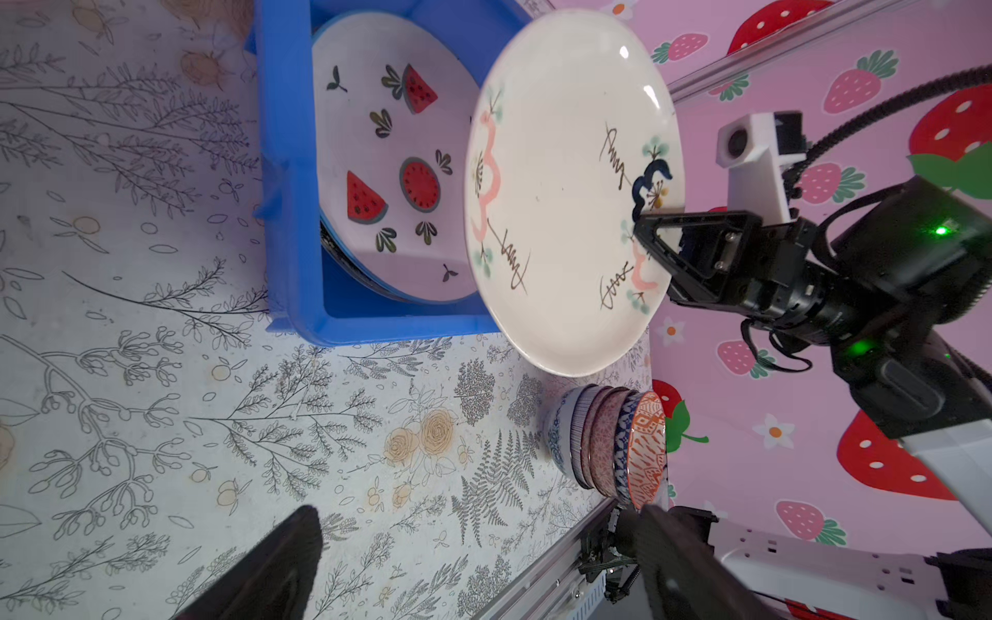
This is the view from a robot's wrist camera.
Teleop check — nudging the hand 0.1 metres forward, would it still be short of the plate at <573, 158>?
yep

Check whether the plate at <573, 158> lies right of the TCP.
yep

Using the camera on the wrist, should the hand be nudged up or down to point right at the plate at <573, 158>?
up

